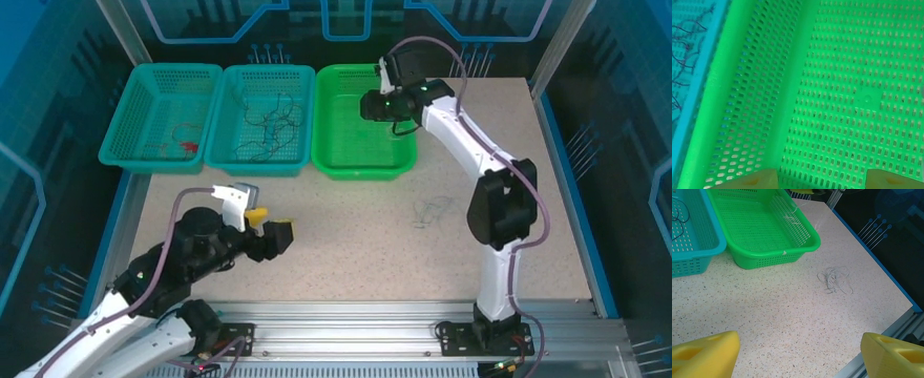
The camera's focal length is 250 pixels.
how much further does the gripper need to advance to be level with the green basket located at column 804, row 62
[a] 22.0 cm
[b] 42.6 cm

a

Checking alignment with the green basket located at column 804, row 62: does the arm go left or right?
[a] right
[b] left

b

